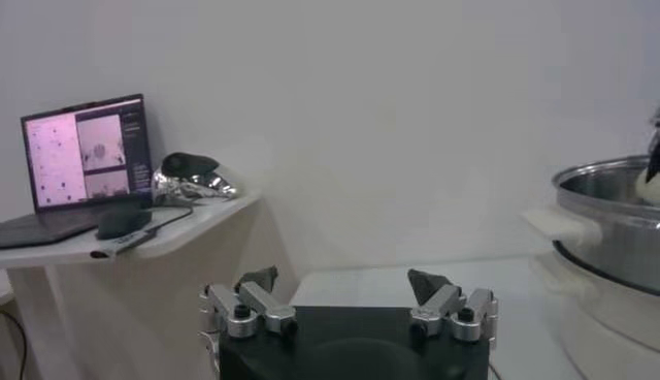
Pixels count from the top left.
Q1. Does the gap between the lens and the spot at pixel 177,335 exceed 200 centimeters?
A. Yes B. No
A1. B

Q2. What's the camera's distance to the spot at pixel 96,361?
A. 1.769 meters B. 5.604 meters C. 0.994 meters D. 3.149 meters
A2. C

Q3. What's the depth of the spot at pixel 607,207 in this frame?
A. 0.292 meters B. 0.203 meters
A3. A

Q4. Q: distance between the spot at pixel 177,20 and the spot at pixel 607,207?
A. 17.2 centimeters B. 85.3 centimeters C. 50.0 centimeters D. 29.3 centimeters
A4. B

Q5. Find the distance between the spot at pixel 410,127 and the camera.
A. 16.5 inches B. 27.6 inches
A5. B

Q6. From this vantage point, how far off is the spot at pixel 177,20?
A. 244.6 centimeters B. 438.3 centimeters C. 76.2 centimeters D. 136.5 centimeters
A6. C

